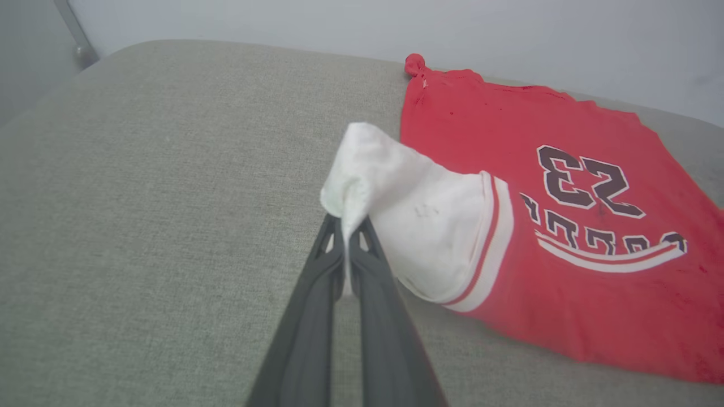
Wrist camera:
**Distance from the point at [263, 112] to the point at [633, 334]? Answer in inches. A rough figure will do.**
They're about 14 in apart.

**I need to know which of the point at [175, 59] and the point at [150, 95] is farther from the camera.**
The point at [175, 59] is deeper.

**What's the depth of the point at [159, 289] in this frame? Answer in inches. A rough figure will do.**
Roughly 7 in.

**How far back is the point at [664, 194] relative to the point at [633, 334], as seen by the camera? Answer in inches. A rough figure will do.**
Close to 4 in.

